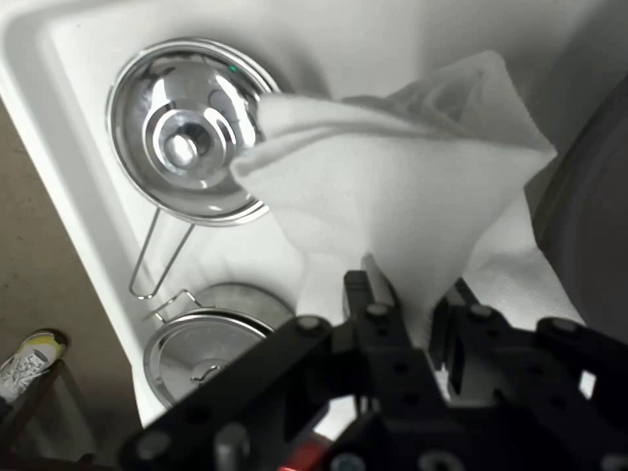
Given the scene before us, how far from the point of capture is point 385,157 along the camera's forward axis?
0.486ft

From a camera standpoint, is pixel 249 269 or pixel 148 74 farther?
pixel 249 269

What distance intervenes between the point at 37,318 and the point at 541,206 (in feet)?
5.719

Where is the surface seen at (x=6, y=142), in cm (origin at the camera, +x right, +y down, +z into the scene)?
(-82.8, -25.0, 129.0)

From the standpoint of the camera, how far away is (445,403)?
8.8 cm

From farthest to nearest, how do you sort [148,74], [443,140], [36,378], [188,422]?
[36,378] > [148,74] > [443,140] > [188,422]

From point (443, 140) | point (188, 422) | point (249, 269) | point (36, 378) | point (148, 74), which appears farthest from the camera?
point (36, 378)

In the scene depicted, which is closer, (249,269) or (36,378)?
(249,269)

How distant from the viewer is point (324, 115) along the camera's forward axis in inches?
6.20

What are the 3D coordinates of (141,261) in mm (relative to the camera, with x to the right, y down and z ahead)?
(-116, 17, 324)

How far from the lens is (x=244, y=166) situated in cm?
16.8

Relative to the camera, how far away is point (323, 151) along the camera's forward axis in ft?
0.508

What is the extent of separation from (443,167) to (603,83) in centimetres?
14.1

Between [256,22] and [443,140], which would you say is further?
[256,22]

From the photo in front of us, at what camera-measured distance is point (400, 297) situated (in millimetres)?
150

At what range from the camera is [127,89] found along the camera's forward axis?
238mm

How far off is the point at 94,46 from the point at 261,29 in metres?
0.095

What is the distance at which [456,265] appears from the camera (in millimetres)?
147

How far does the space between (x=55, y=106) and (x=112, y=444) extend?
193.8 centimetres

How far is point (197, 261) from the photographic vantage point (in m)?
0.317

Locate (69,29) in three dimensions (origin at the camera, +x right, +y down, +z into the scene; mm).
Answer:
(-132, -112, 260)

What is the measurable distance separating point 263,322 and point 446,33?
0.604ft

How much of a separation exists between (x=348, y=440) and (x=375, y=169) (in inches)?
3.39
